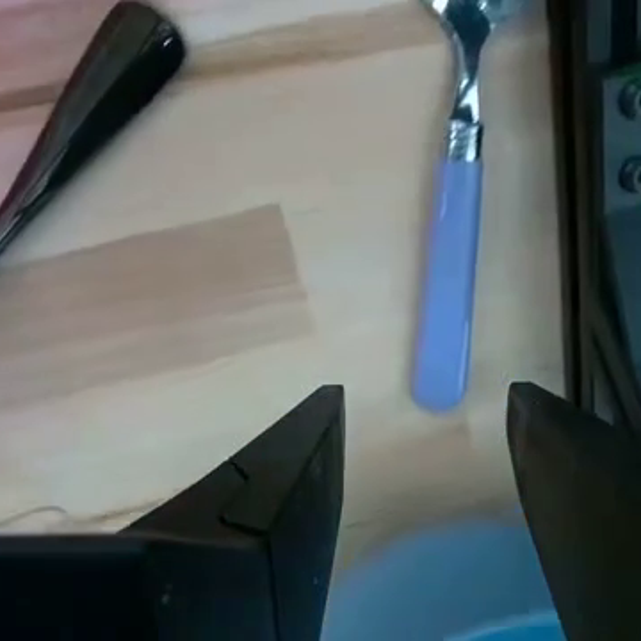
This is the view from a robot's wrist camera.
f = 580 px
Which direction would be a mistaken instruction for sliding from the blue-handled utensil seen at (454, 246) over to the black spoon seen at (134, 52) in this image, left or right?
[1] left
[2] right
[2]
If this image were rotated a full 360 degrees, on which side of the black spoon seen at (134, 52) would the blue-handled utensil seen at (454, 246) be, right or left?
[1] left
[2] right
[2]
